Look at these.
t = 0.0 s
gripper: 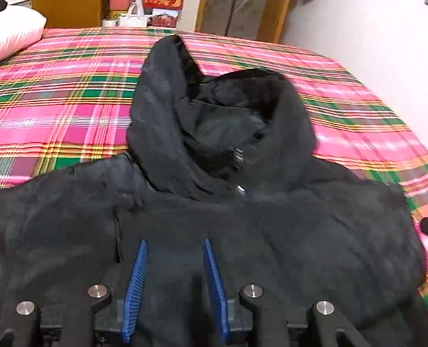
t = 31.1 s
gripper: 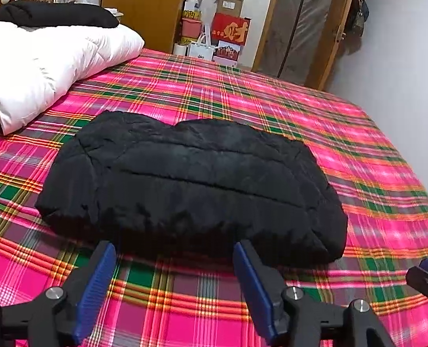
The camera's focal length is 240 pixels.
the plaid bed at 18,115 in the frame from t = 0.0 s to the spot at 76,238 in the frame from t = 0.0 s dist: 12.8 in.
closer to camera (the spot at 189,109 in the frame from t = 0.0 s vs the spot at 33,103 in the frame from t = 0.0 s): The spot at 189,109 in the frame from t = 0.0 s.
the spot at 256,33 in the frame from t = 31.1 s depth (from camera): 98.9 in.
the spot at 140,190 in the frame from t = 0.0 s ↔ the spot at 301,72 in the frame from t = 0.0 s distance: 30.7 in.
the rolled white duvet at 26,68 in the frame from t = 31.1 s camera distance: 17.5 in.
